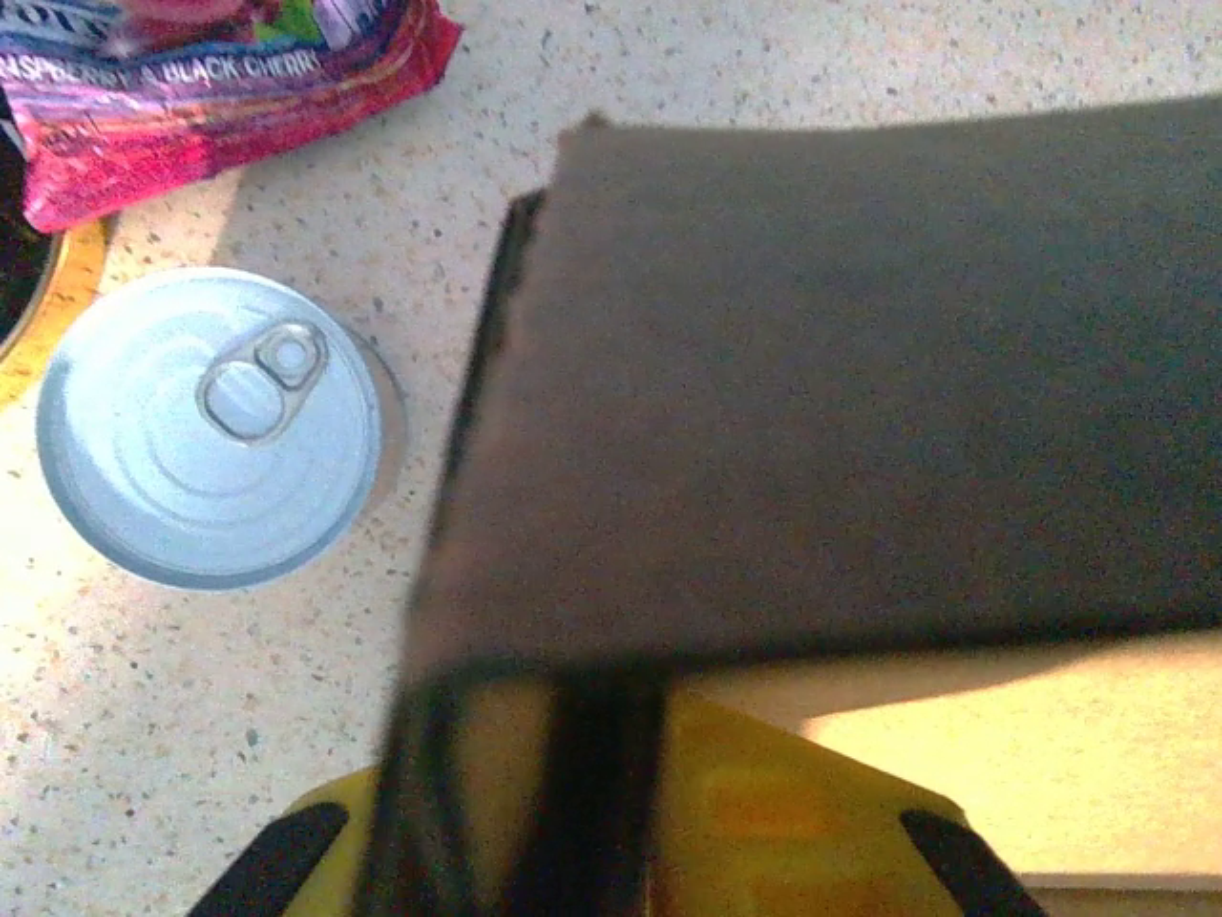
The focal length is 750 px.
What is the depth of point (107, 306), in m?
0.165
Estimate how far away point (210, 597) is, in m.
0.228
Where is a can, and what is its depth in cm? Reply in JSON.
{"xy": [222, 430], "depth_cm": 17.1}
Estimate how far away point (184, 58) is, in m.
0.186
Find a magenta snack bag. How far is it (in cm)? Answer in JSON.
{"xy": [134, 106], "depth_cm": 18.4}
